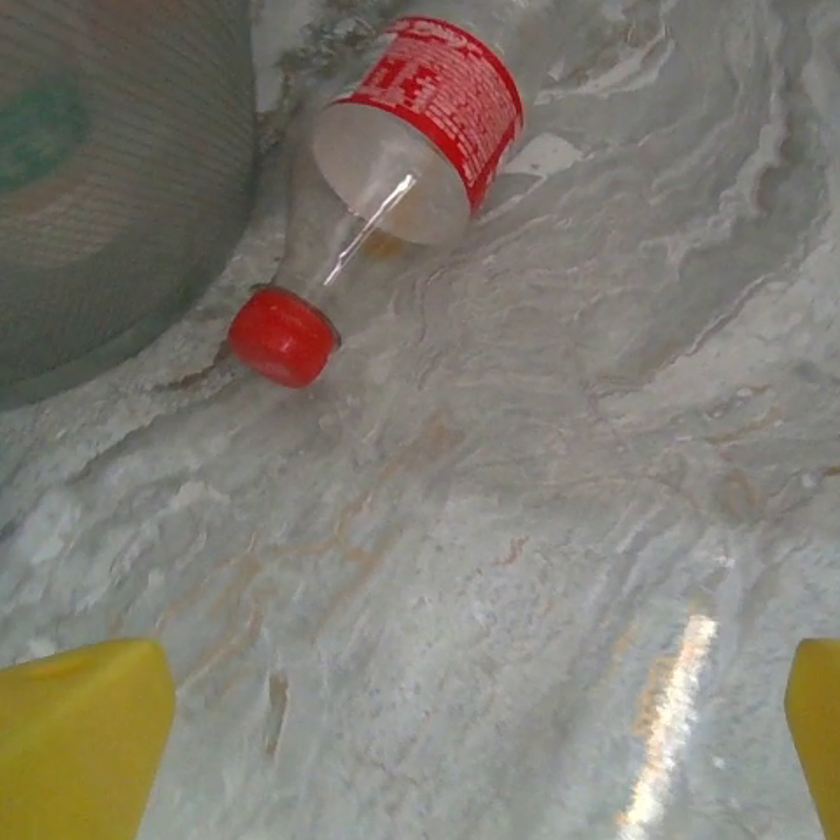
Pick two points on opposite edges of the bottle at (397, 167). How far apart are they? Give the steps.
Real size ≈ 6.4 cm
Opposite edges: (311, 115), (474, 213)
Size in pixels = √((474 - 311)² + (213 - 115)²) = 190 px
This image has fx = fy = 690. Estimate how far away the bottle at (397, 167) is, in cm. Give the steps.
Distance = focal length × real size / size in pixels = 690 × 6.4 / 190 = 23.2 cm
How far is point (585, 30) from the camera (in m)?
0.32
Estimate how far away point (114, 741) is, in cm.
8.0
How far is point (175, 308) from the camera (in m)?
0.24
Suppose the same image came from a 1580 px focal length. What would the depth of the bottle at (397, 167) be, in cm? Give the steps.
Distance = focal length × real size / size in pixels = 1580 × 6.4 / 190 = 53.2 cm
